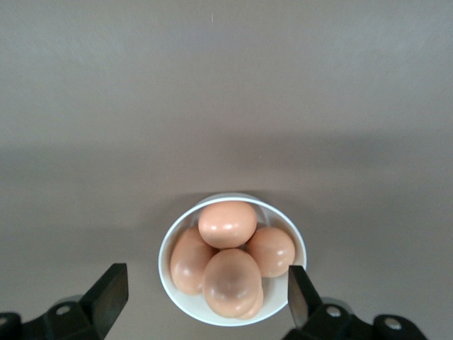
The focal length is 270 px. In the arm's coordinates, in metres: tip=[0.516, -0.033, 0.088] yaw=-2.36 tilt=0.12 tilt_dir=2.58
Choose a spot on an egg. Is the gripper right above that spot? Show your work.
Egg: at (227, 223)
Spot straight below the gripper: (211, 234)
Offset right in the image ≈ 0.013 m
Offset up in the image ≈ 0.009 m
Image right, in the arm's axes = (cos(yaw), sin(yaw)) = (cos(-2.36), sin(-2.36)) = (-0.710, -0.704)
Image up, in the arm's axes = (-sin(yaw), cos(yaw)) = (0.704, -0.710)
Move = offset right * image right + offset up * image up = 0.013 * (-0.710, -0.704) + 0.009 * (0.704, -0.710) = (-0.003, -0.016) m
Goal = tip + move = (0.516, -0.033) + (-0.003, -0.016) = (0.513, -0.049) m
Length of the move = sqrt((-0.003)^2 + (-0.016)^2) = 0.016 m
Lined up (within 0.02 m)? 0.016 < 0.02, so yes
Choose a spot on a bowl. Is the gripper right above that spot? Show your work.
Bowl: at (194, 306)
Spot straight below the gripper: (211, 234)
Offset right in the image ≈ -0.017 m
Offset up in the image ≈ -0.071 m
Image right, in the arm's axes = (cos(yaw), sin(yaw)) = (cos(-2.36), sin(-2.36)) = (-0.710, -0.704)
Image up, in the arm's axes = (-sin(yaw), cos(yaw)) = (0.704, -0.710)
Move = offset right * image right + offset up * image up = -0.017 * (-0.710, -0.704) + (-0.071) * (0.704, -0.710) = (-0.038, 0.062) m
Goal = tip + move = (0.516, -0.033) + (-0.038, 0.062) = (0.478, 0.029) m
Length of the move = sqrt((-0.038)^2 + 0.062^2) = 0.073 m
Lined up (within 0.02 m)? 0.073 >= 0.02, so no
